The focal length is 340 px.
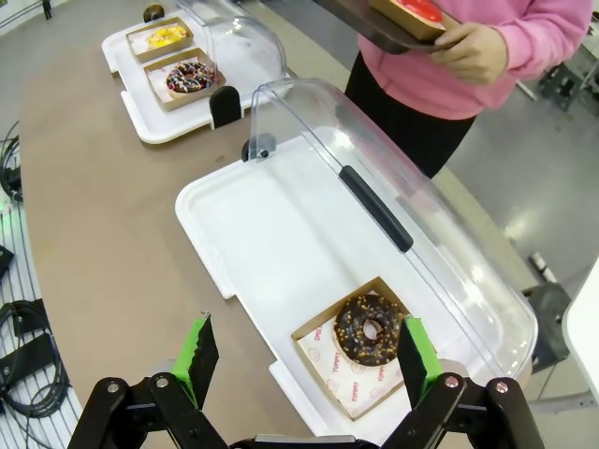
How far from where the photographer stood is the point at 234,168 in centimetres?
50.0

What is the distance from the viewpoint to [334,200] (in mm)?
521

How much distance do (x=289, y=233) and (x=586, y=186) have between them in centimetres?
270.9

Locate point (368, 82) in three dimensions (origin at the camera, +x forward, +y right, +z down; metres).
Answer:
(0.725, 0.158, -0.347)

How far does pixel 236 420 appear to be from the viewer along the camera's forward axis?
365 mm

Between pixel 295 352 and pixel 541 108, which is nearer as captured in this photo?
pixel 295 352

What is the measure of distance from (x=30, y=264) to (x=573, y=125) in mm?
3726

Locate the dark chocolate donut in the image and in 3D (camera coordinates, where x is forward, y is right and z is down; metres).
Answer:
(370, 329), at (0.412, 0.089, 0.124)

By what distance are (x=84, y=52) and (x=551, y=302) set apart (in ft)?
5.748

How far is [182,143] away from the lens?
1.797 ft

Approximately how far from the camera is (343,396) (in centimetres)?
38.5

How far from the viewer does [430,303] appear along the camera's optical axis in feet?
1.506

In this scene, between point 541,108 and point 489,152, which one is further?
point 541,108

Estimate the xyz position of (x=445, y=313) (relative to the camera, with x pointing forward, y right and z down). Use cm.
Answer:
(45.2, 21.2, 11.9)

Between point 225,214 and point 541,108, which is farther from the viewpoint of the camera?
point 541,108

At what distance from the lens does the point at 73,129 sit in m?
0.544

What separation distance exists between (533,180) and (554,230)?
1.226 ft

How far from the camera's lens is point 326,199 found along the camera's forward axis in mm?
520
